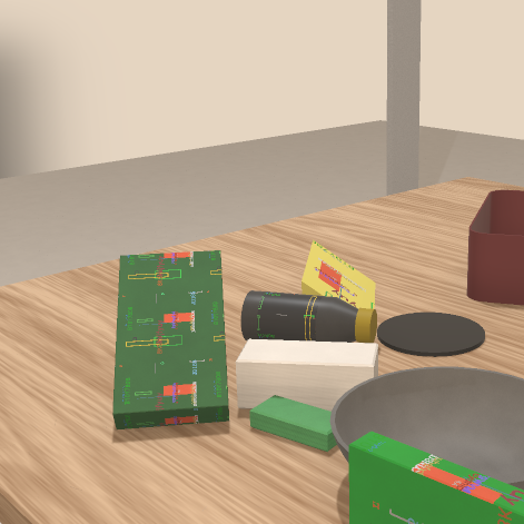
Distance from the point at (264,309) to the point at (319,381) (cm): 13.4
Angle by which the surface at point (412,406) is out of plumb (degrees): 39
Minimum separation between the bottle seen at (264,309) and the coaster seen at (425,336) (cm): 1.1
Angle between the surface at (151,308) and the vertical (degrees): 58
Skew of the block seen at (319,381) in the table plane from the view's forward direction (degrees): 78
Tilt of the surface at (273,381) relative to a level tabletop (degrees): 90
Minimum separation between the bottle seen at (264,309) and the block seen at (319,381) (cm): 6.1
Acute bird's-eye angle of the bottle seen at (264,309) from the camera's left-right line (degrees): 20
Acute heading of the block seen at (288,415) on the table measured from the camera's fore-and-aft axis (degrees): 51
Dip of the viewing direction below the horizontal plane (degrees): 17
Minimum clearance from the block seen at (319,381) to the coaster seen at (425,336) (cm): 7.6
